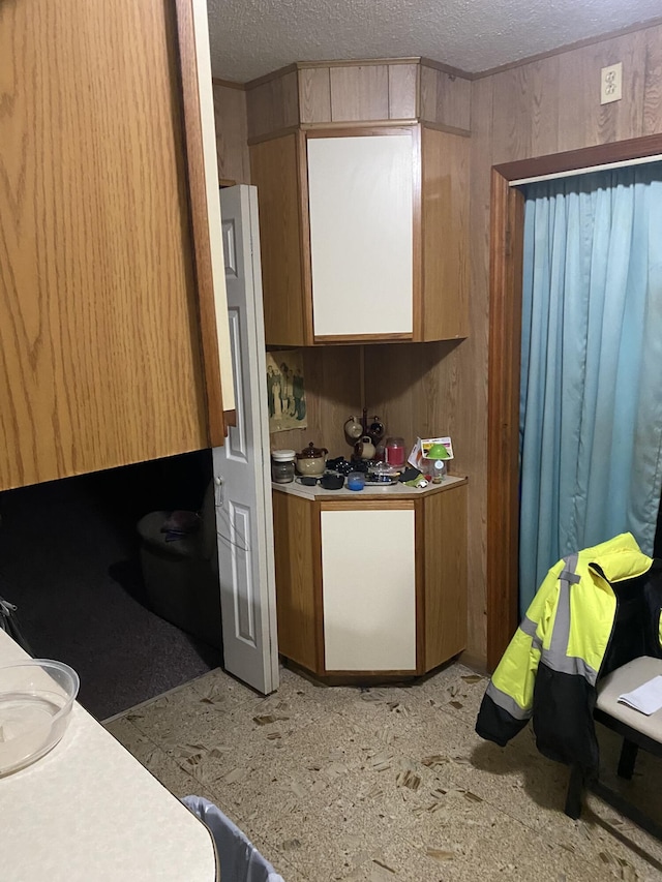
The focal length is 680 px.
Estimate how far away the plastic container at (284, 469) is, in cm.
307.0
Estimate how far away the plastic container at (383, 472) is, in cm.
304.1
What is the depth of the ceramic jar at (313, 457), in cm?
312.7
